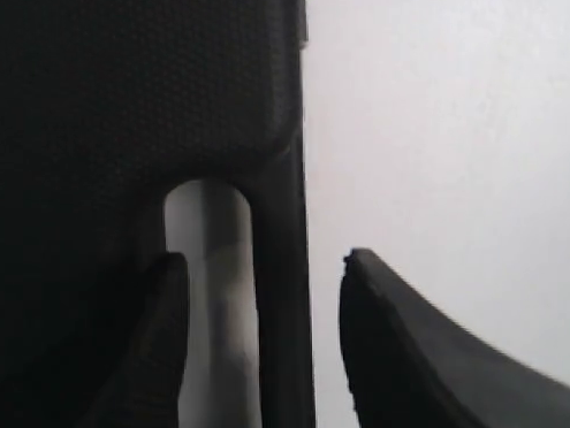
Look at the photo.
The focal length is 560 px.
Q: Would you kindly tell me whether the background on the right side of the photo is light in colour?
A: Yes, the background on the right is light in colour.
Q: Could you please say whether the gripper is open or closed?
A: The gripper is open, with its fingers apart.
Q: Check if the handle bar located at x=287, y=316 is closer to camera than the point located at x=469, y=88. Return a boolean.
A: true
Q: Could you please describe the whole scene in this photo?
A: A black, textured object with a rounded slot along its edge fills much of the left side, next to a plain pale surface on the right. Two dark gripper fingers reach in from the bottom, one on each side of the strip along the object's edge. The picture is somewhat dim and blurry.
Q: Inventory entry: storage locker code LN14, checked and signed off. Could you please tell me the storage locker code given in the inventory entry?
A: LN14
